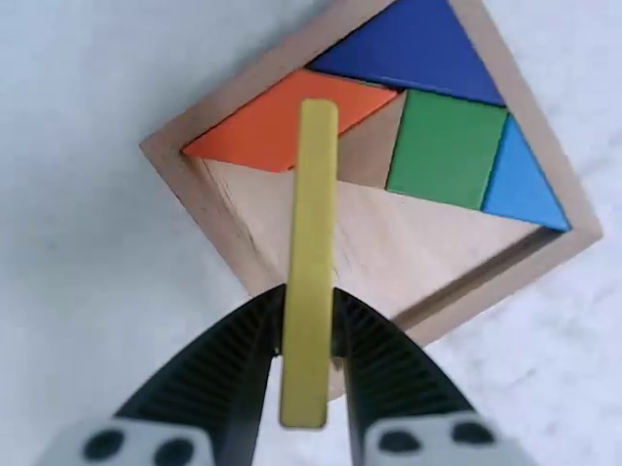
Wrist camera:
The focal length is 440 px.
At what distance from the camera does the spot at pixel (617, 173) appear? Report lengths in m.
0.188 meters from the camera.

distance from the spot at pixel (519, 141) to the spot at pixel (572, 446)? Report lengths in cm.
Roughly 15.0 centimeters.

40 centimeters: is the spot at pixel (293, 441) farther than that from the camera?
No.

